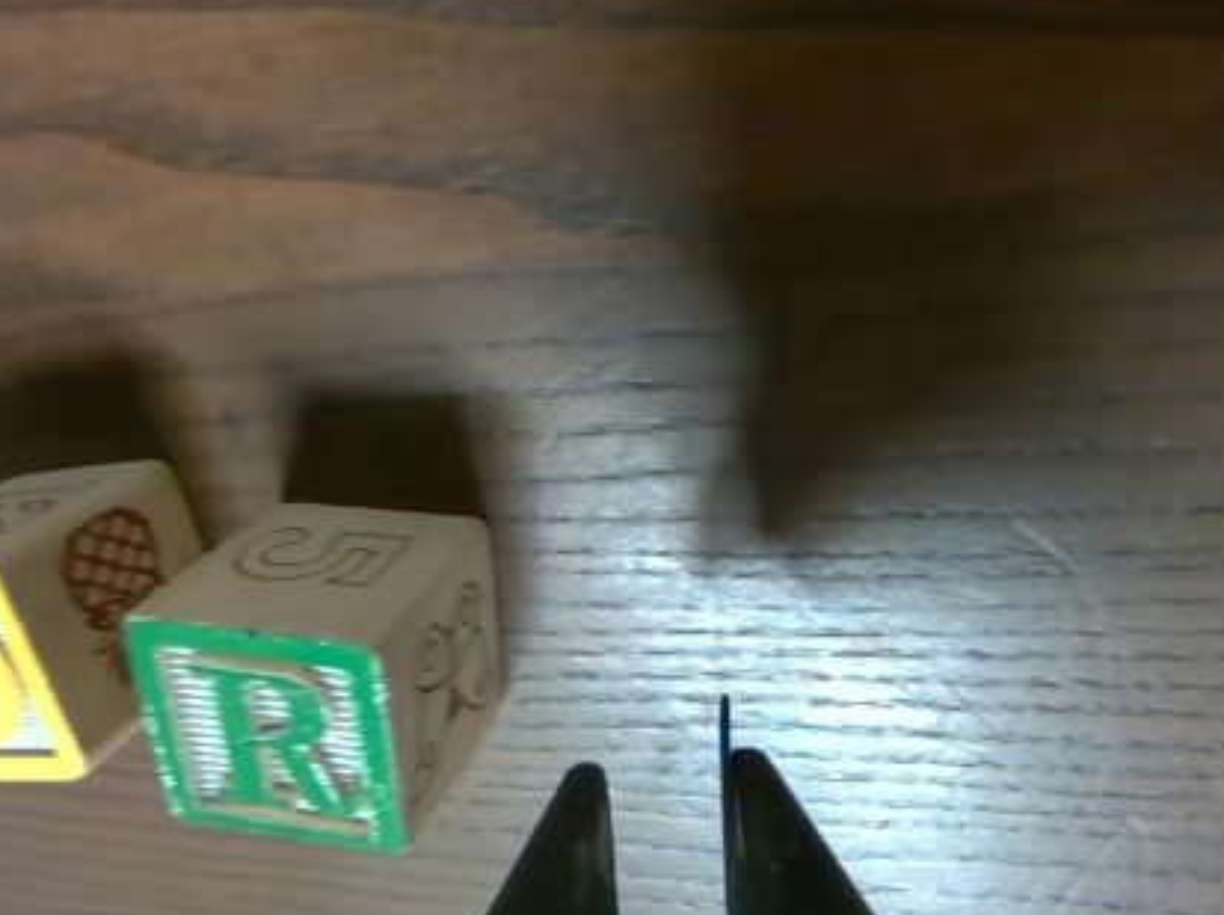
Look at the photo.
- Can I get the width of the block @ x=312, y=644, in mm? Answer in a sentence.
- A grasp on the block @ x=312, y=644 requires a jaw opening of about 45 mm.
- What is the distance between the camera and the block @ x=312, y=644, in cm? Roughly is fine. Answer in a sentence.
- The distance between the lens and the block @ x=312, y=644 is 10 cm.
